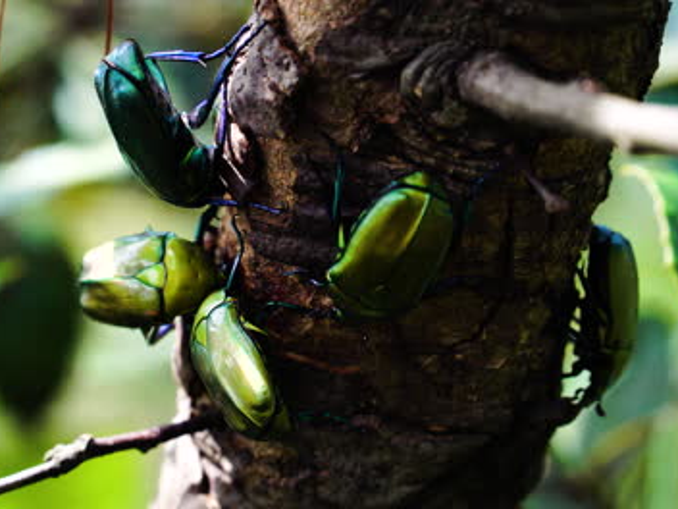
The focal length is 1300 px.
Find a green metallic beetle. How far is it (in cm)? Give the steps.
Location: (235, 363)
Edge pixels: (232, 218), (259, 438)
Apparent size = √((259 − 232)² + (438 − 218)²) = 222 px
Actual size ≈ 2.9 cm
Distance = focal length × actual size / apparent size = 1300 × 2.9 / 222 = 17.0 cm
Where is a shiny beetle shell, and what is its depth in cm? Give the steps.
Location: (607, 311)
Edge pixels: (599, 398), (613, 232)
Apparent size = √((613 − 599)² + (398 − 232)²) = 167 px
Actual size ≈ 2.4 cm
Distance = focal length × actual size / apparent size = 1300 × 2.4 / 167 = 18.7 cm
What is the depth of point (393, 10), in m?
0.15
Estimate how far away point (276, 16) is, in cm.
16.0
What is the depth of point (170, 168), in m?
0.18
